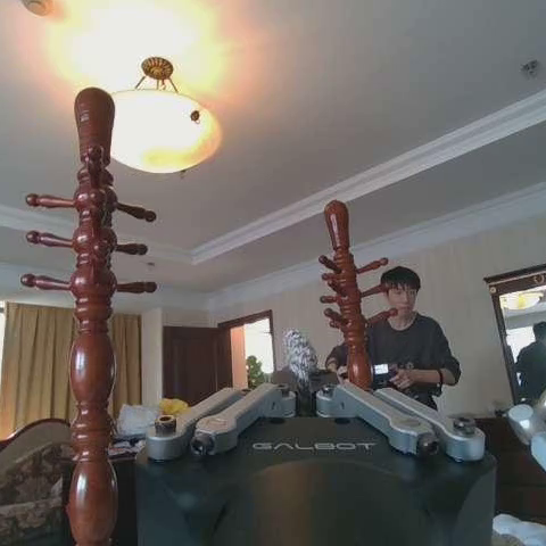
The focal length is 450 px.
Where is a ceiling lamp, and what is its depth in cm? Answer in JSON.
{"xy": [164, 131], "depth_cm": 186.9}
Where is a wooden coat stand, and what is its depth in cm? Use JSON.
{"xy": [352, 321], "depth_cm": 150.5}
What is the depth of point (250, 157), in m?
2.910
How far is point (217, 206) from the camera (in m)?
3.589
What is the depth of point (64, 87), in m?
2.150
